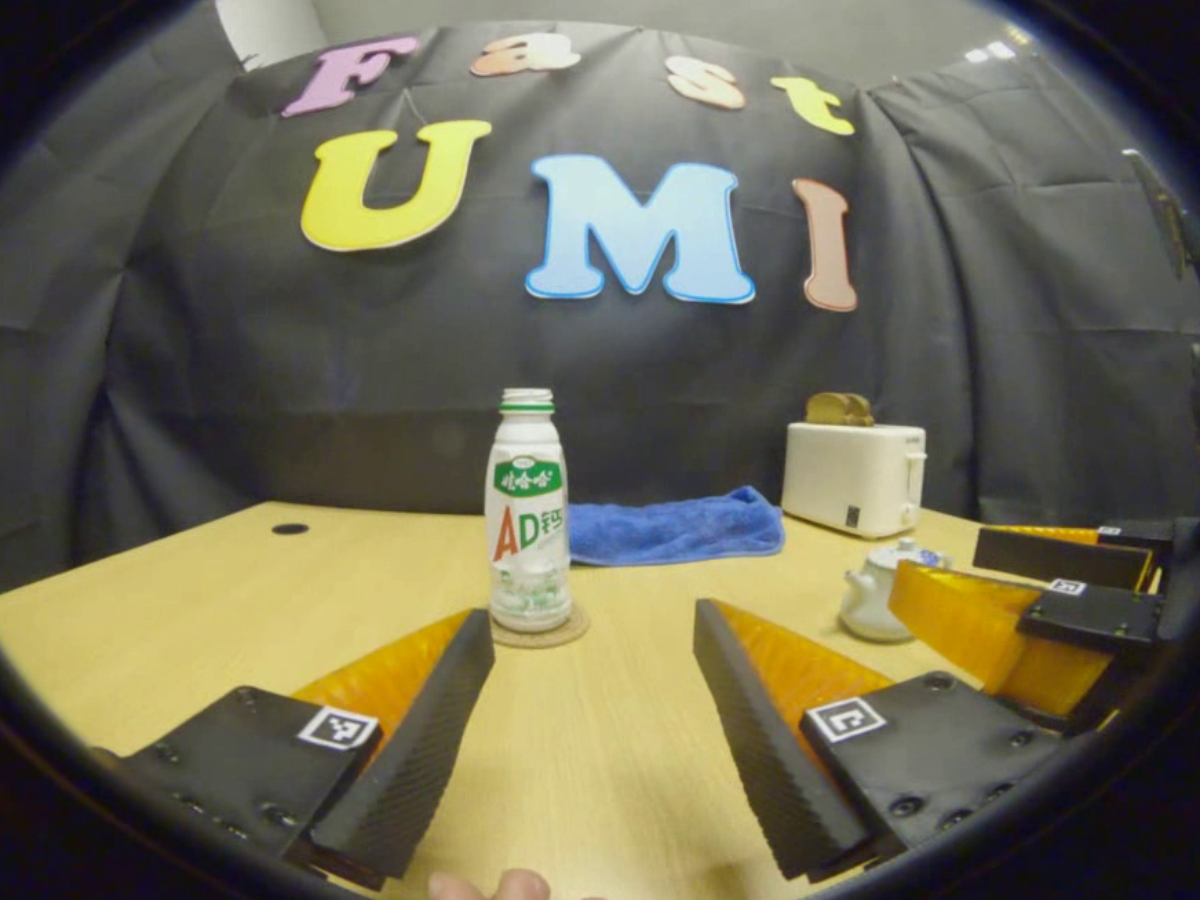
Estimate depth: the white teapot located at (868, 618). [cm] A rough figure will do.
The depth is 26 cm.
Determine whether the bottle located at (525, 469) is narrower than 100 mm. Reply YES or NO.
YES
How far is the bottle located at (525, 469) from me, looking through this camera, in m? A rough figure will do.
0.32 m.
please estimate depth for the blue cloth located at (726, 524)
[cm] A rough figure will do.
The depth is 56 cm.
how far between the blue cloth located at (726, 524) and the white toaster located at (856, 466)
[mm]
That's roughly 215 mm.
